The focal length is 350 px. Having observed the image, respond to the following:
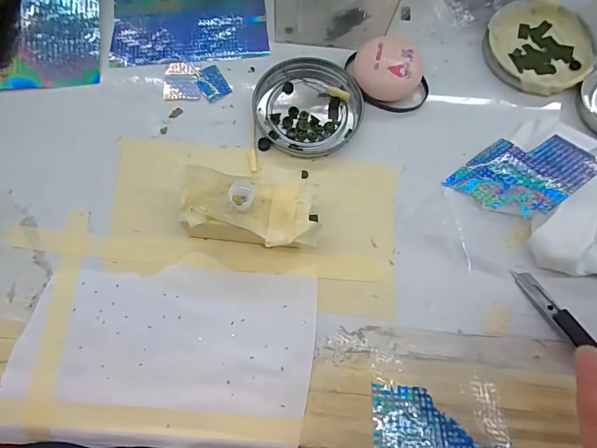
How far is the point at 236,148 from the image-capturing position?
261 millimetres

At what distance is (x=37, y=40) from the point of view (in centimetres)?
27.1

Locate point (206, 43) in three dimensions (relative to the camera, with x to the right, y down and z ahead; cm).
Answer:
(-7.4, -14.3, 28.8)

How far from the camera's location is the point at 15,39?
0.874ft

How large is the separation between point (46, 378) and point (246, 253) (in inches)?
5.67

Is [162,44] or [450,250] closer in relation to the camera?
[450,250]

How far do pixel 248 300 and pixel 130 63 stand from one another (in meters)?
0.21

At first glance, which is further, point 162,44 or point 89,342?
point 162,44

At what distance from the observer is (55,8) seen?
0.28 m

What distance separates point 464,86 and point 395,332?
198mm

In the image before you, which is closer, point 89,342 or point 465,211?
point 89,342

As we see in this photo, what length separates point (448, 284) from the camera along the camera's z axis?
0.788ft

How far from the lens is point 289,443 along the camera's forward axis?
0.20m

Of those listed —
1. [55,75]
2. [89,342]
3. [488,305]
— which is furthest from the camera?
[55,75]

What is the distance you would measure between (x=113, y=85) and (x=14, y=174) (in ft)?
0.32

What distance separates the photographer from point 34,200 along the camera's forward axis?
9.37 inches

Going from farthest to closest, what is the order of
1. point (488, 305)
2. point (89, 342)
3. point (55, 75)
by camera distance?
point (55, 75) → point (488, 305) → point (89, 342)

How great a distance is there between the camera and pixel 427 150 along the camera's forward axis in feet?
0.89

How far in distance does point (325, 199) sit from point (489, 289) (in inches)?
4.82

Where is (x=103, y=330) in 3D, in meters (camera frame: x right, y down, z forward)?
(-0.124, 0.068, 0.211)

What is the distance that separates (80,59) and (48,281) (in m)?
0.17

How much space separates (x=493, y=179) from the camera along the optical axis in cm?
26.1

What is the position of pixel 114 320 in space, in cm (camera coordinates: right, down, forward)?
(-11.9, 6.3, 21.5)
